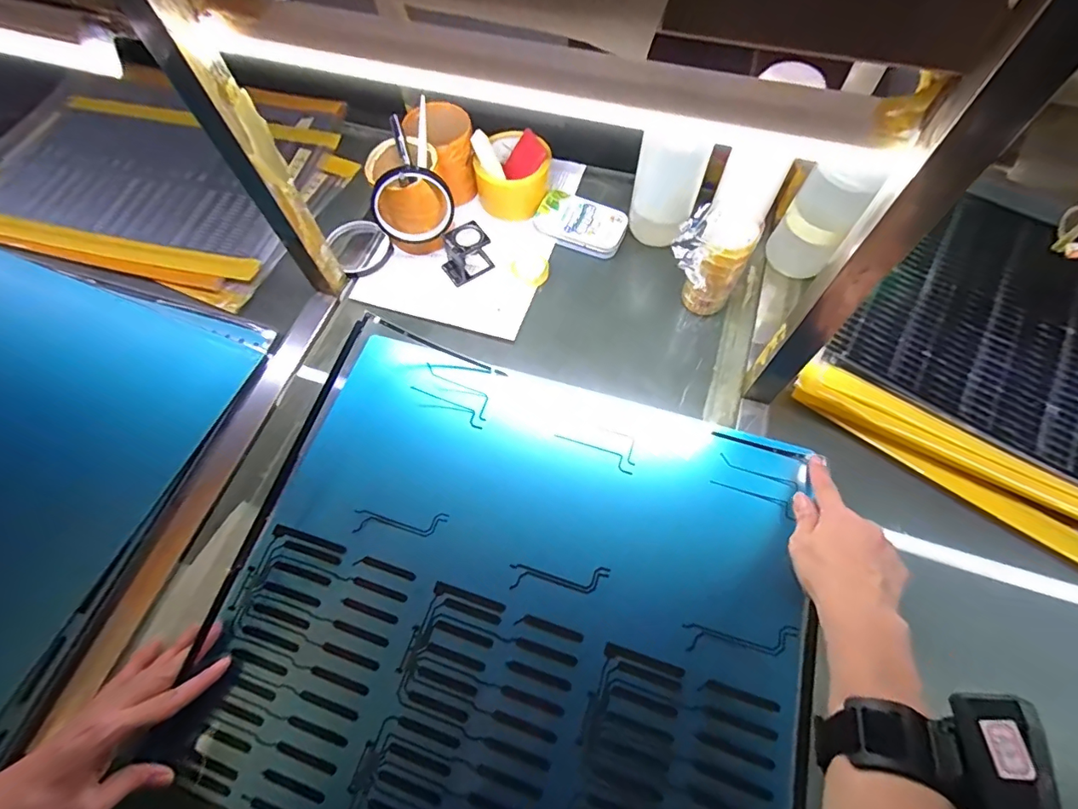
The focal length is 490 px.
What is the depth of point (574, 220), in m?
0.596
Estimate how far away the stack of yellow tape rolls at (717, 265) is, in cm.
51.6
